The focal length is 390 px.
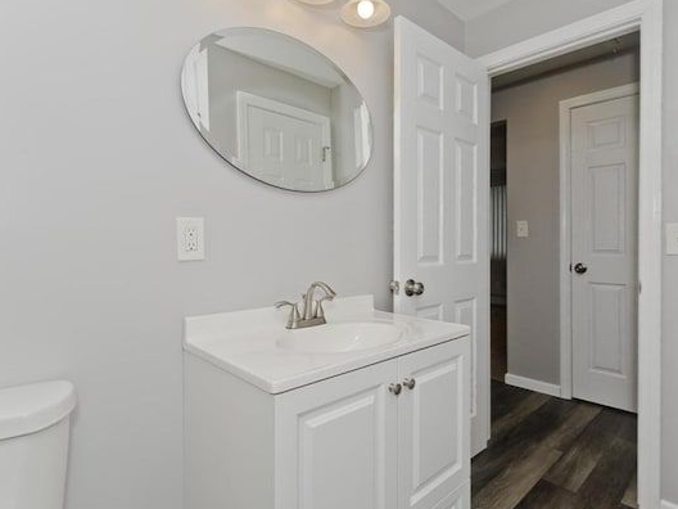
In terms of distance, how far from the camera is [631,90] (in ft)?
7.97

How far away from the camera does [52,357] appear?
39.1 inches

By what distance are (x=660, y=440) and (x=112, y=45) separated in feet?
7.83

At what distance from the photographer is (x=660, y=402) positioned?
1.54m

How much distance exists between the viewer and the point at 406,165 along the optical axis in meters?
1.58

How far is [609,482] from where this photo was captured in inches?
70.1

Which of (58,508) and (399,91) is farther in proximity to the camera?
(399,91)

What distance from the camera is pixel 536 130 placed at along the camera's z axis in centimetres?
287

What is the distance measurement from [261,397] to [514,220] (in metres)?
2.73

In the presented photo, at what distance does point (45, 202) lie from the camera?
98cm

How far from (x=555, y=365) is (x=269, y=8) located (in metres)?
2.86

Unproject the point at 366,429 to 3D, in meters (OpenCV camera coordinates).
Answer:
(0.07, 0.44, 0.99)

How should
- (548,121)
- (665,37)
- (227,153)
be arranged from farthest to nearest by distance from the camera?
(548,121)
(665,37)
(227,153)

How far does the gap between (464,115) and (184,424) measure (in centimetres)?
177

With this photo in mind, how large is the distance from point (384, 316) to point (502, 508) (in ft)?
3.20

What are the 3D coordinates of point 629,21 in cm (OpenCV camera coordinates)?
(124, -99, 158)

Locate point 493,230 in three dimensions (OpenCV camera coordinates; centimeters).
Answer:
(257, -39, 631)

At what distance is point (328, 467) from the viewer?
908mm

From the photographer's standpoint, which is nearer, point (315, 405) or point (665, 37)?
point (315, 405)

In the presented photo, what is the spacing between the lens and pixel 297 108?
146 cm

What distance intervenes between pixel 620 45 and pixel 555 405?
240 cm

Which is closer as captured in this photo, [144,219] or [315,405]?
[315,405]

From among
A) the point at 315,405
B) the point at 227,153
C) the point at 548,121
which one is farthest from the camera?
the point at 548,121
